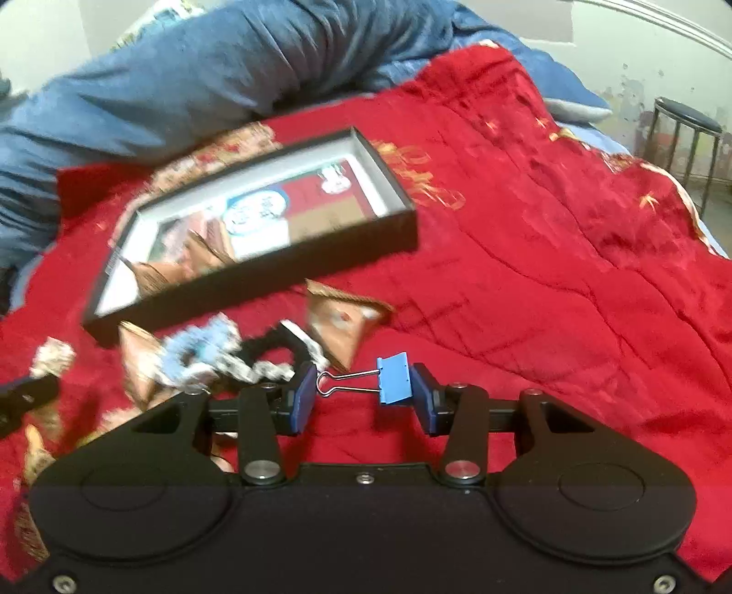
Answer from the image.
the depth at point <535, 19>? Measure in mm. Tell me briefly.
Looking through the camera, point <535, 19> is about 773 mm away.

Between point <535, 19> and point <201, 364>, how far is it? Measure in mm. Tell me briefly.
Between point <201, 364> and point <535, 19>, the distance is 1313 mm.

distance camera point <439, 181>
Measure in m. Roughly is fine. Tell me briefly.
In this image, the depth of point <439, 181> is roughly 0.34 m.

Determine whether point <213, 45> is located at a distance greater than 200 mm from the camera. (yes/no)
yes

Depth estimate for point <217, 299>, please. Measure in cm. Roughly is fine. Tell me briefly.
Seen from the camera, point <217, 299> lies at a depth of 26 cm.

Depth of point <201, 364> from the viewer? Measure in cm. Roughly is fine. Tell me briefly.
The distance between the lens and point <201, 364> is 20 cm.

